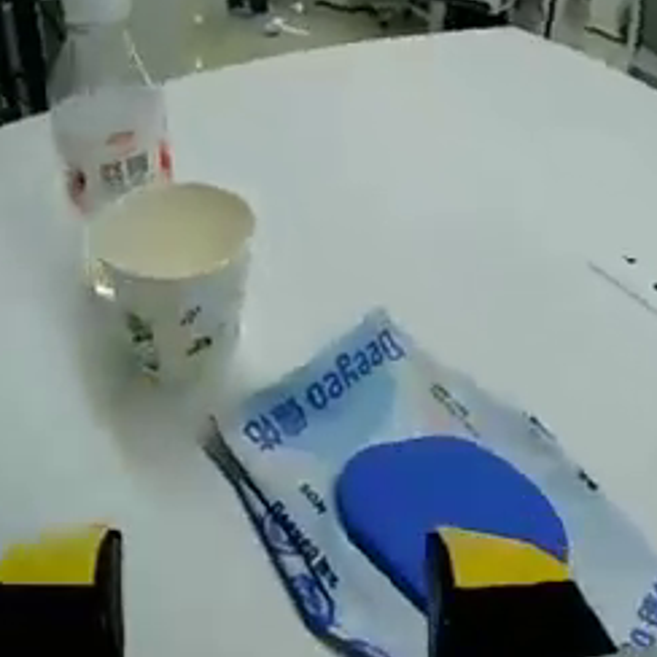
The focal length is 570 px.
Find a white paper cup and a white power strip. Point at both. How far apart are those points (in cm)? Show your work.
White paper cup: at (168, 246), depth ≈ 26.1 cm
White power strip: at (634, 281), depth ≈ 35.5 cm
Difference across the image ≈ 31.1 cm
Depth difference = 35.5 - 26.1 = 9.4 cm
Straight-line distance = sqrt(difference across the image^2 + depth difference^2) = sqrt(31.1^2 + 9.4^2) = 32.5 cm
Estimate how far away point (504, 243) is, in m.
0.384
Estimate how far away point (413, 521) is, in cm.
21.2
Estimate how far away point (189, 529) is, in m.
0.219
